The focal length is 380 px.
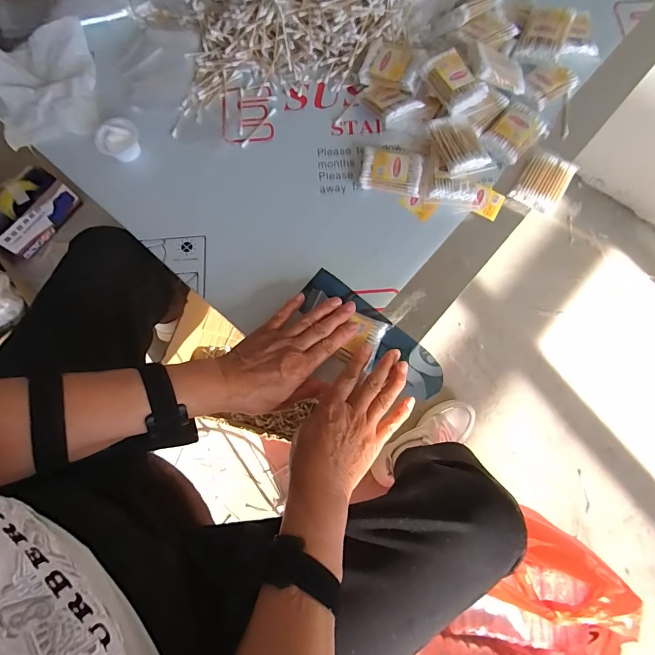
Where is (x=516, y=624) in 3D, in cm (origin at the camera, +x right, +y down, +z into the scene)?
(27.7, 43.5, 56.3)

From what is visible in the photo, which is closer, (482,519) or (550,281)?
(482,519)

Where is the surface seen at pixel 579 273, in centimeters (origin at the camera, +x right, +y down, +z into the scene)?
(61.7, -13.3, 94.0)

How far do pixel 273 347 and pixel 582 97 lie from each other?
0.55 m

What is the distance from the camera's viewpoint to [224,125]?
1.675 ft

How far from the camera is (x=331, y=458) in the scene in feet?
1.16

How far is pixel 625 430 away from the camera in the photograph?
37.12 inches

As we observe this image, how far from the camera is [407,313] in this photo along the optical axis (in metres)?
0.45

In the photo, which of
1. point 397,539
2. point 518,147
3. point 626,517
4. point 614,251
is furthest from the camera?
point 614,251

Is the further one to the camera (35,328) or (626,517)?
(626,517)

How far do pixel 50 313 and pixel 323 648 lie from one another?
44.1 centimetres

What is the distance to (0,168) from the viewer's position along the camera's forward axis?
3.458 feet

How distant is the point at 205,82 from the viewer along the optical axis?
1.750 ft

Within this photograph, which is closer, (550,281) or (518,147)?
(518,147)

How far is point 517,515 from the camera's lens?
37.6 centimetres

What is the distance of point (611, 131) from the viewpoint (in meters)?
0.91

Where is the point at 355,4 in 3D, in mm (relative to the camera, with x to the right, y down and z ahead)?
(36, -412, 491)

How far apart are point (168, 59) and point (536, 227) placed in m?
0.87

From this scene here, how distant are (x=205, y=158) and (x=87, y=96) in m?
0.19

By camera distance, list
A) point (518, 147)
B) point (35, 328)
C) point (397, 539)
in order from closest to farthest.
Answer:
point (397, 539) → point (35, 328) → point (518, 147)

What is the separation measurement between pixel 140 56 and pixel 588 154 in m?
1.00

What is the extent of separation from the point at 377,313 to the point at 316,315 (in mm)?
78

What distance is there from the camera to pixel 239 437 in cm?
86.5
